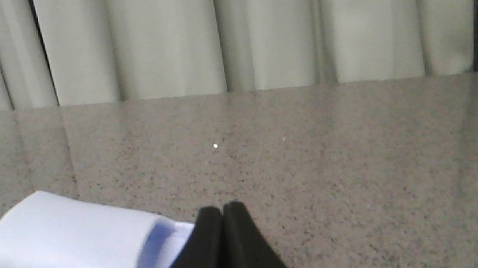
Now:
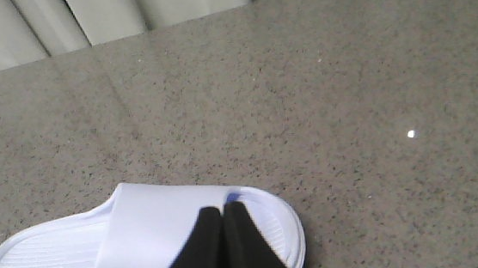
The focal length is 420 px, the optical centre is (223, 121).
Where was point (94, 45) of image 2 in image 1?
[61, 106]
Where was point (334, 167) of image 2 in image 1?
[284, 226]
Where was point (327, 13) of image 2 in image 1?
[297, 106]
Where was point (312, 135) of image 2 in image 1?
[265, 196]
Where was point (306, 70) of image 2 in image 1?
[269, 145]
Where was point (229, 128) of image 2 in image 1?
[178, 182]
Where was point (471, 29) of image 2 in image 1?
[432, 132]
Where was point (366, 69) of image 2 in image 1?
[328, 150]
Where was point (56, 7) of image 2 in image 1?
[35, 61]
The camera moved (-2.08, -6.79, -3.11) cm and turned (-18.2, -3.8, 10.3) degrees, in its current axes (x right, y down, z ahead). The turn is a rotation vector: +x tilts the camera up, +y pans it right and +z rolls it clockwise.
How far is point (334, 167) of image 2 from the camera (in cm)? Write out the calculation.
In image 1: (284, 226)
Lens distortion: small
Corrected for the turn = (284, 226) rotated by (18.2, 3.8, -10.3) degrees = (317, 77)
Parallax in y = 77 - 167 = -90 px
Pixels from centre = 77 - 121 = -44 px
Depth = (focal length * move down - pixels from centre * move ahead) / parallax = (420 * (-6.79) - (-44) * (-3.11)) / (-90) = (-2851.8 - 136.84) / (-90) = -2988.64 / (-90) = 33.2 cm
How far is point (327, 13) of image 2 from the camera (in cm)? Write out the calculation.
In image 1: (297, 106)
Lens distortion: small
Corrected for the turn = (297, 106) rotated by (18.2, 3.8, -10.3) degrees = (316, -52)
Parallax in y = -52 - 13 = -65 px
Pixels from centre = -52 - 121 = -173 px
Depth = (focal length * move down - pixels from centre * move ahead) / parallax = (420 * (-6.79) - (-173) * (-3.11)) / (-65) = (-2851.8 - 538.03) / (-65) = -3389.83 / (-65) = 52.2 cm
